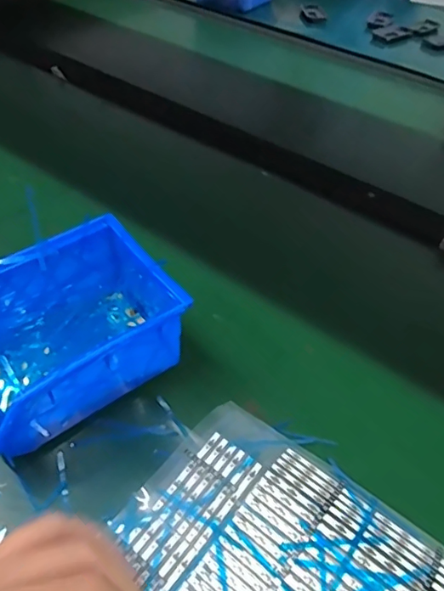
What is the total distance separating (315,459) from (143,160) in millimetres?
472

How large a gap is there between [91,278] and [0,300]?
66mm

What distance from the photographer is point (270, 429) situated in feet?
1.161

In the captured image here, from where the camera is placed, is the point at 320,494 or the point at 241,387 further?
the point at 241,387

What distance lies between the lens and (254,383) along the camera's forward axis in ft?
1.252

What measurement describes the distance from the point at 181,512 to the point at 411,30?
2.880 feet

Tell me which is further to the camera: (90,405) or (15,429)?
(90,405)

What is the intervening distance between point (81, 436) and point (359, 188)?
1.218 feet

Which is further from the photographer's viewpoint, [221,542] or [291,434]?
[291,434]

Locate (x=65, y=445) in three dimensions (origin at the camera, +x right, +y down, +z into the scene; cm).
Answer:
(-10.0, 9.6, 33.4)

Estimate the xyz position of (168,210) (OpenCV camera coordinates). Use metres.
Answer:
(-0.068, -0.109, 0.659)

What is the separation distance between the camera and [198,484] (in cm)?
31.6

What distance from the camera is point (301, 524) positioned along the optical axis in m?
0.298

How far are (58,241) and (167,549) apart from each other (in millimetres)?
208

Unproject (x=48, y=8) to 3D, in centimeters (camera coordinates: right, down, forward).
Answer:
(-33.5, -55.5, 98.8)

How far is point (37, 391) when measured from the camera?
283 millimetres

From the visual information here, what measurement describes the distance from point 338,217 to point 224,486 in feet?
1.115

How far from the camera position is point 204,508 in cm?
30.7

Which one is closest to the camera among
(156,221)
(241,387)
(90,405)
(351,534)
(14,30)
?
(351,534)

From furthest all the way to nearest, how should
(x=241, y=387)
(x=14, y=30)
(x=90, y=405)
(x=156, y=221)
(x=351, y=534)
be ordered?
(x=14, y=30) > (x=156, y=221) > (x=241, y=387) > (x=90, y=405) > (x=351, y=534)

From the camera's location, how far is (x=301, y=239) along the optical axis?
1.912 feet

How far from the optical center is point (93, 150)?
707 millimetres

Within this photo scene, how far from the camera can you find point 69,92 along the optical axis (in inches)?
27.91
